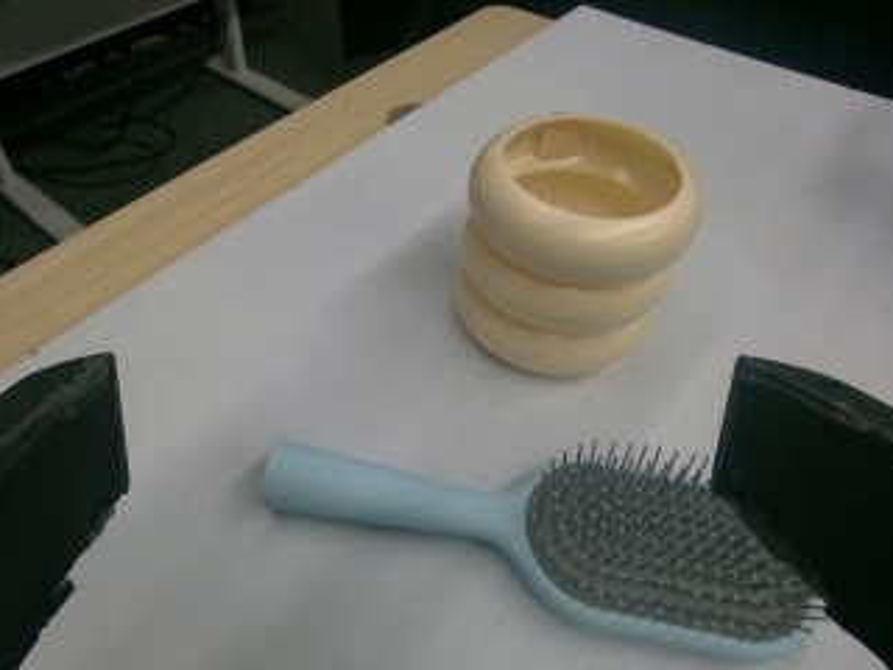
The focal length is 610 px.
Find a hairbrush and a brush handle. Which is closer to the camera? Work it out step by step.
Hairbrush: pixel (634, 551), depth ≈ 23.2 cm
Brush handle: pixel (322, 484), depth ≈ 25.6 cm
Compare the depths: 23.2 < 25.6
Answer: hairbrush
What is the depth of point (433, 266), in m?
0.371
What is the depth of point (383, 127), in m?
0.509
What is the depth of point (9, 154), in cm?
163.6
